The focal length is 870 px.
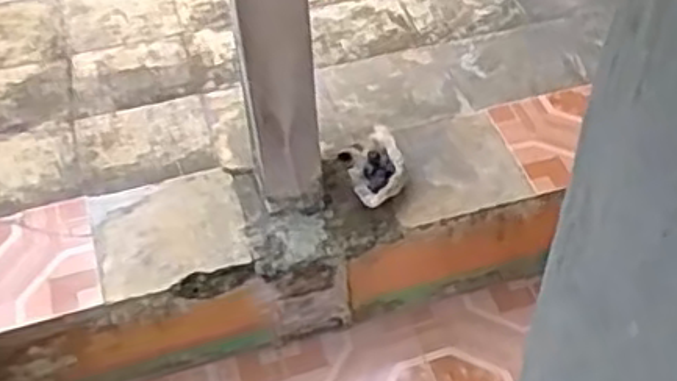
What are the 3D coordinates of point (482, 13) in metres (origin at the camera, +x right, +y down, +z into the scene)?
(0.413, -0.510, 2.489)

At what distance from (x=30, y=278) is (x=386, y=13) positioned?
1.26m

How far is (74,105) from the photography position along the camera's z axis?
224.7 centimetres

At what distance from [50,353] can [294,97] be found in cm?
73.5

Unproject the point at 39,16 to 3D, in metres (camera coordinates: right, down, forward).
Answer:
(-0.858, -0.502, 2.576)

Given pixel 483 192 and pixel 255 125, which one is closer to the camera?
pixel 255 125

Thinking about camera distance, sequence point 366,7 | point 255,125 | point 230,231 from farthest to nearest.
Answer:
point 366,7, point 230,231, point 255,125

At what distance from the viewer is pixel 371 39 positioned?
246.6 cm

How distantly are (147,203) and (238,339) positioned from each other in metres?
0.36

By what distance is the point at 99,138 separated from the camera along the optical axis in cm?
216.7

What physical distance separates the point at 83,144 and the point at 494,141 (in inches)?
38.82

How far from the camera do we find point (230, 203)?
192.1cm

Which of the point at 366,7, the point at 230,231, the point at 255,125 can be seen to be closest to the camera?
the point at 255,125

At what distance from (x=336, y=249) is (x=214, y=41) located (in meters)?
0.90

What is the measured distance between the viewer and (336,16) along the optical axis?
8.273 ft

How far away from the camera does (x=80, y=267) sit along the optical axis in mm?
1813

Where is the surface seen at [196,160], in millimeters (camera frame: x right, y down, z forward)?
(-330, -71, 2056)

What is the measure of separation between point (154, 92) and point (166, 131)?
8.81 inches

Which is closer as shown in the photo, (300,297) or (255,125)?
(255,125)

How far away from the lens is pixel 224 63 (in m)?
2.36

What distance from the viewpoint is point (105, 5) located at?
103.57 inches

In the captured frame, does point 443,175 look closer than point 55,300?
No

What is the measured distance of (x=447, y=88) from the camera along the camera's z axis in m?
2.17
